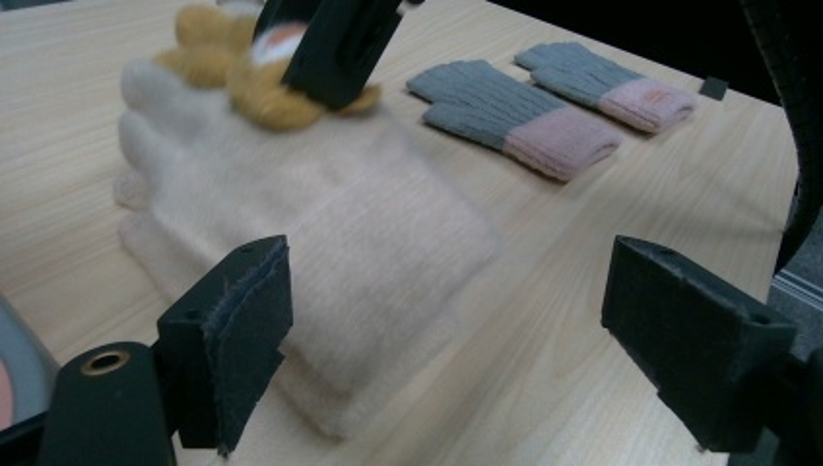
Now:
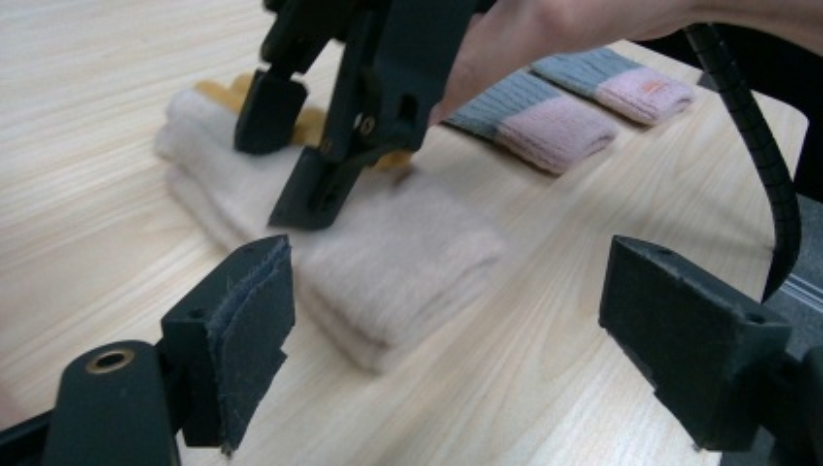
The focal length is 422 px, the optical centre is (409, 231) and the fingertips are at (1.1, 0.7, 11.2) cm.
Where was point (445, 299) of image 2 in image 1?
[451, 297]
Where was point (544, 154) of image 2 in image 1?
[551, 162]
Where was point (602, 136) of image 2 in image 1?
[607, 144]
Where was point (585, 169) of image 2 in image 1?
[591, 176]
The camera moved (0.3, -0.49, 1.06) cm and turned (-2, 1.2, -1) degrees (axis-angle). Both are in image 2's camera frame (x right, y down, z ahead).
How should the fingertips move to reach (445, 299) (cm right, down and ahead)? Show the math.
In image 1: (451, 297)
Lens distortion: small, but the point shifts too little to triangulate reliably
Depth: about 18.0 cm
Right of the camera = (x - centre x) * depth / focal length = (445 - 409) * 18.0 / 422 = 1.5 cm
Down from the camera = (y - centre y) * depth / focal length = (299 - 231) * 18.0 / 422 = 2.9 cm
From the fingertips = (right, down, depth) - fingertips = (1.5, 2.9, 18.0) - (1.1, 0.7, 11.2) = (0.4, 2.2, 6.8) cm
Between the fingers? no
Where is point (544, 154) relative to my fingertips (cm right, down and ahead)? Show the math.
In image 1: (551, 162)
Lens distortion: small
With the camera's turn undone = (551, 162) rotated by (2, -1.2, 1) degrees = (543, 150)
Parallax in y = 150 - 154 = -4 px, too small to triangulate
Depth: about 25.3 cm
Right of the camera = (x - centre x) * depth / focal length = (544 - 409) * 25.3 / 422 = 8.1 cm
Down from the camera = (y - centre y) * depth / focal length = (154 - 231) * 25.3 / 422 = -4.6 cm
From the fingertips = (right, down, depth) - fingertips = (8.1, -4.6, 25.3) - (1.1, 0.7, 11.2) = (7.0, -5.3, 14.1) cm
Between the fingers? no
